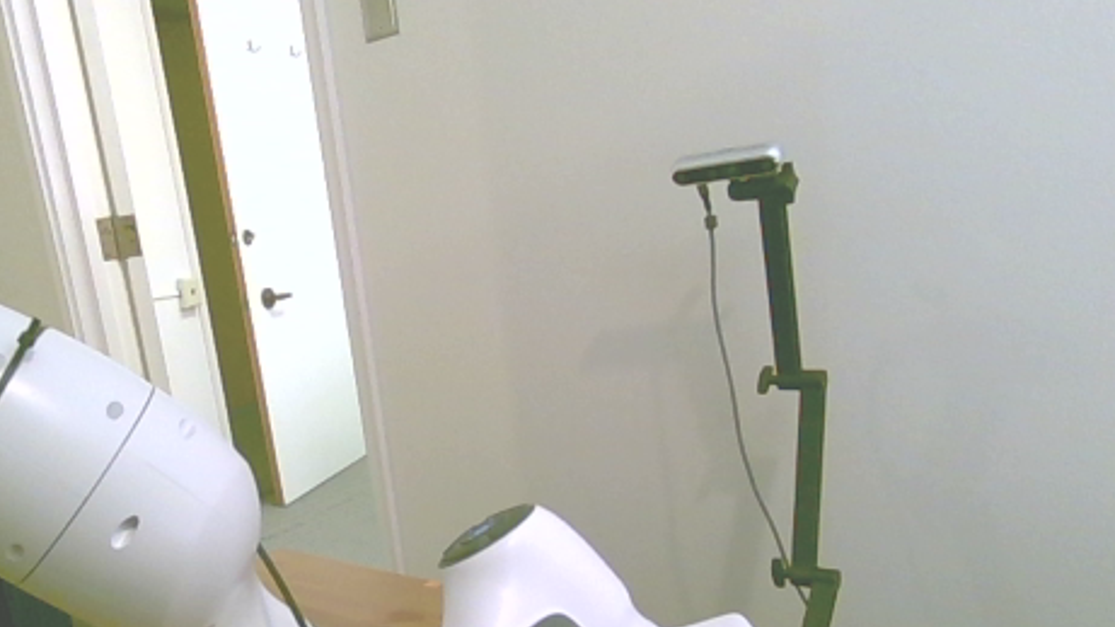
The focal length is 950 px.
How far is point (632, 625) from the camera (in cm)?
55.7
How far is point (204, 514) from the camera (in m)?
0.42
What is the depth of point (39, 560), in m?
0.40
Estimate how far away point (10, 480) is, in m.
0.39
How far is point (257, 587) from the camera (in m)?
0.54
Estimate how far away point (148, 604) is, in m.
0.42
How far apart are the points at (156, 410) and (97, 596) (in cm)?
8.5
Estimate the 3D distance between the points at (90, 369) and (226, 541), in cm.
9.8
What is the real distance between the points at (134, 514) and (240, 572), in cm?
7.7
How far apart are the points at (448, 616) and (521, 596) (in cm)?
4.2
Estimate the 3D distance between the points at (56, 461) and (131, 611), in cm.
7.5
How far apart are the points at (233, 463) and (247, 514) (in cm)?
2.5
